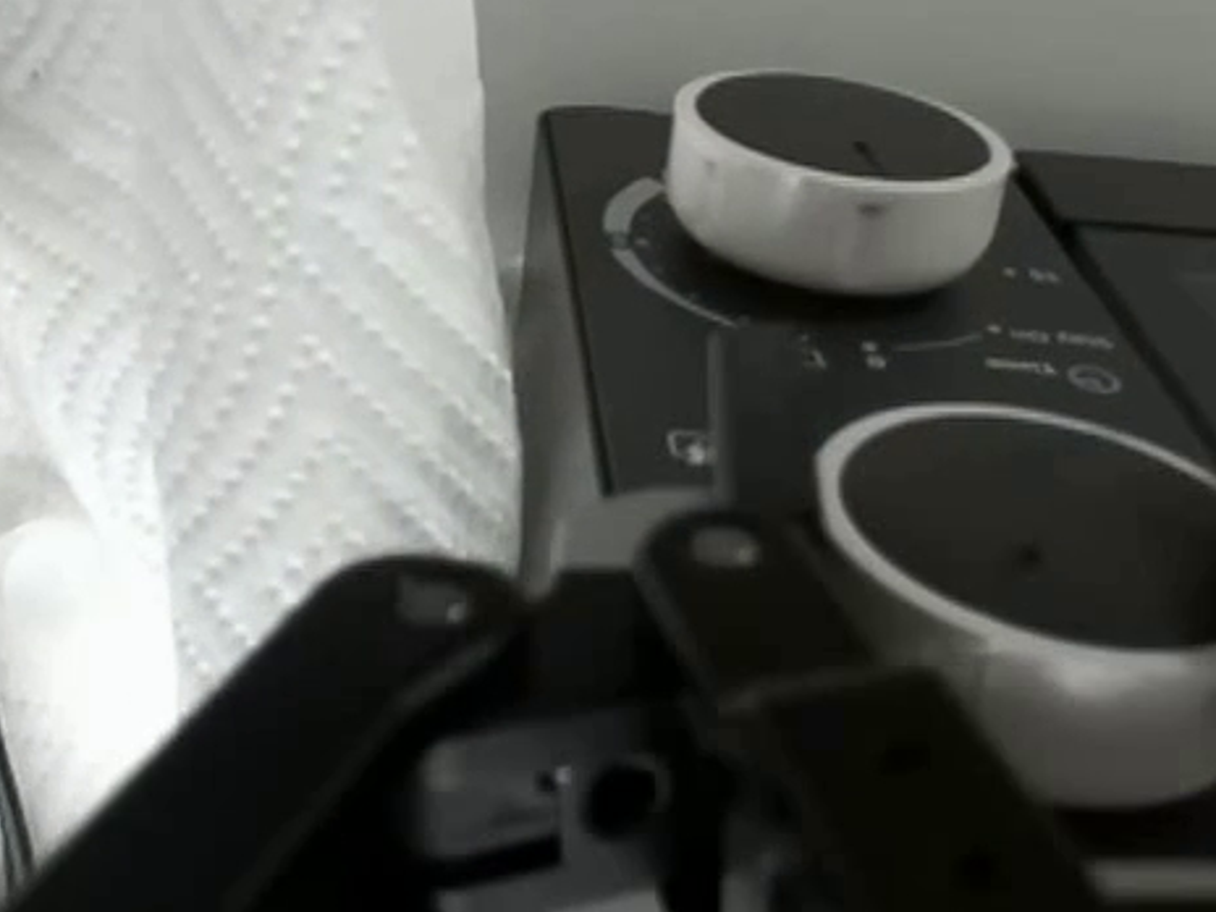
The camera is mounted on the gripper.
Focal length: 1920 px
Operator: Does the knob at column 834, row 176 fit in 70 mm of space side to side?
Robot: yep
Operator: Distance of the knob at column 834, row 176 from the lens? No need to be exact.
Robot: roughly 22 cm
